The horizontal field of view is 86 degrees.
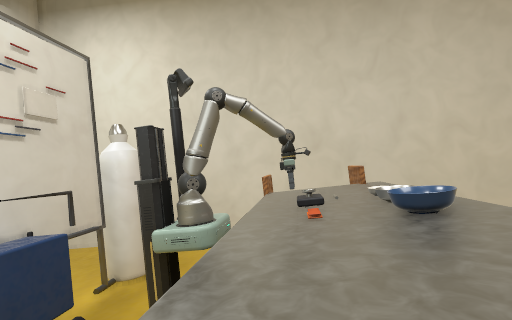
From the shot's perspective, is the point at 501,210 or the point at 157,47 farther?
the point at 157,47

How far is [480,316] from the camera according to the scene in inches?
11.96

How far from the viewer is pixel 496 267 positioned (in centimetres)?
41.8

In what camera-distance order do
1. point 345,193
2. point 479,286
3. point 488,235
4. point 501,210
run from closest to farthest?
point 479,286 < point 488,235 < point 501,210 < point 345,193

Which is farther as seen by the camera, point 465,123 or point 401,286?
point 465,123

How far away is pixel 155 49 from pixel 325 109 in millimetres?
2857

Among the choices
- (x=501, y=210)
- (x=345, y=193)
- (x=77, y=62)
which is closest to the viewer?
(x=501, y=210)

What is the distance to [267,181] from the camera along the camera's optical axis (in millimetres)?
2085

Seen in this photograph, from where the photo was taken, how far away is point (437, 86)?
12.449 feet

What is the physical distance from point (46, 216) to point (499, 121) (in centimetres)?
518.6

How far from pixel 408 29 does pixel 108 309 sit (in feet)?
15.701

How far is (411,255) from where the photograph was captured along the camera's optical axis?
0.505 meters

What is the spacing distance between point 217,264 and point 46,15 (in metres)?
6.063

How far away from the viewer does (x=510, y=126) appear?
365.6 centimetres

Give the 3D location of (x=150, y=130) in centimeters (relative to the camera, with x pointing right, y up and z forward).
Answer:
(-43.3, 12.1, 112.6)

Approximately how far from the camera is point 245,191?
415.9 cm

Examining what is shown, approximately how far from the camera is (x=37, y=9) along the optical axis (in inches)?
186.71

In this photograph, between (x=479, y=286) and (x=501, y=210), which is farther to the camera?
(x=501, y=210)

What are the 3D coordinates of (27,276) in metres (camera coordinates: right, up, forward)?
(-1.299, -0.662, 1.561)

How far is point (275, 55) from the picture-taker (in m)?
4.129

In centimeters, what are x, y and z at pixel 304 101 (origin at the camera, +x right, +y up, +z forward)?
(71.6, 86.4, 405.4)

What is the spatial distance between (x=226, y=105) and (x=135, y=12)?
14.271ft

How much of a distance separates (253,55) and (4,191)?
11.118 ft
